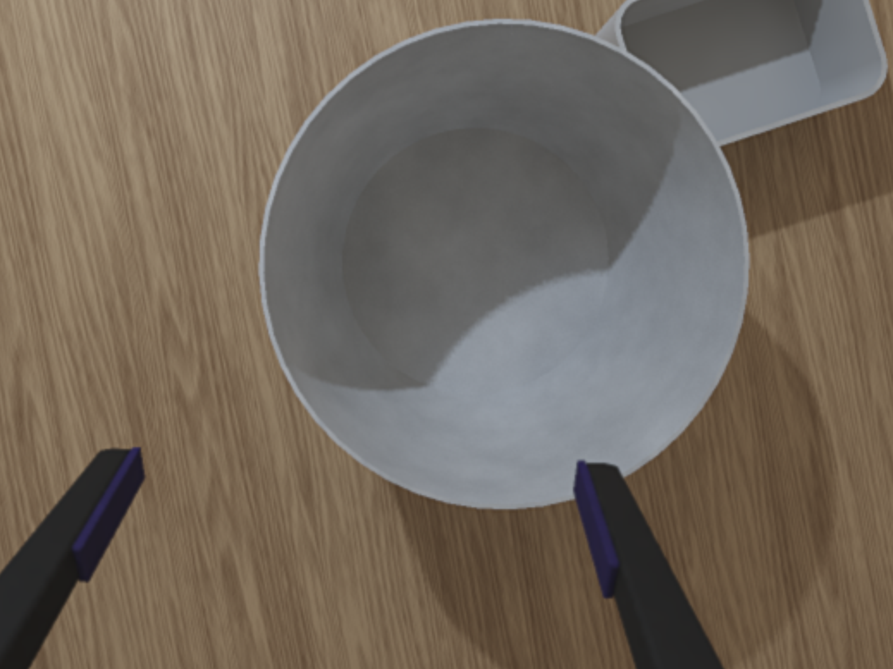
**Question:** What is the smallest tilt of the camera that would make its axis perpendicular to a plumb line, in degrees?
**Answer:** 83 degrees.

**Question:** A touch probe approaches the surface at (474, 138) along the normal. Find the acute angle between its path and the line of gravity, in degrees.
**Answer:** 0 degrees.

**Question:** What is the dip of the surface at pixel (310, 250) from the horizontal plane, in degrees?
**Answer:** 78 degrees.

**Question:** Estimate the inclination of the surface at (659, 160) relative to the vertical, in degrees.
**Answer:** 8 degrees.

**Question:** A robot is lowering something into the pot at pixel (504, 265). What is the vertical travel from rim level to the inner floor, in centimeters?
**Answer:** 11.3 cm.

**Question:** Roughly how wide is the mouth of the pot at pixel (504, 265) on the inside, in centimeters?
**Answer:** 18.1 cm.

